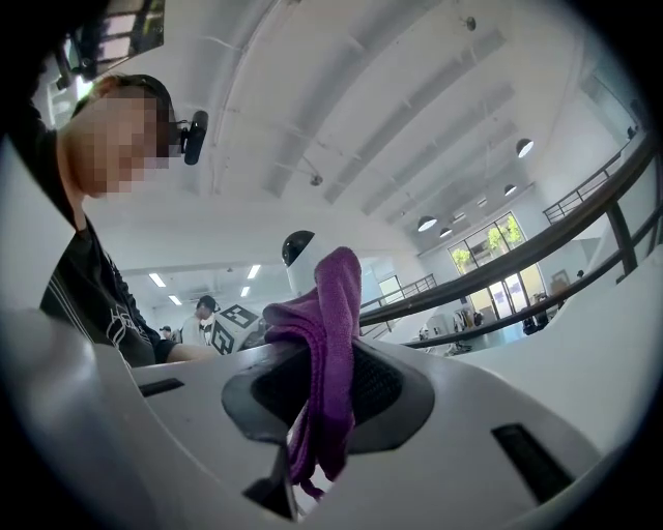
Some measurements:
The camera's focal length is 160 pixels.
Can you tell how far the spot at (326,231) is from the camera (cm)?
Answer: The distance from the camera to the spot at (326,231) is 395.4 cm.
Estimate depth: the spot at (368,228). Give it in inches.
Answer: The camera sees the spot at (368,228) at a depth of 205.3 in.
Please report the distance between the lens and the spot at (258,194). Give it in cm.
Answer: The spot at (258,194) sits 295.9 cm from the camera.
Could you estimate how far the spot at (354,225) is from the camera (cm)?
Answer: The depth of the spot at (354,225) is 479.4 cm.
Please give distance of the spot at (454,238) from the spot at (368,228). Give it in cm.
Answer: As the crow flies, the spot at (454,238) to the spot at (368,228) is 423.3 cm.
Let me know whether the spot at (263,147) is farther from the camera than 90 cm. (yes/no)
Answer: Yes
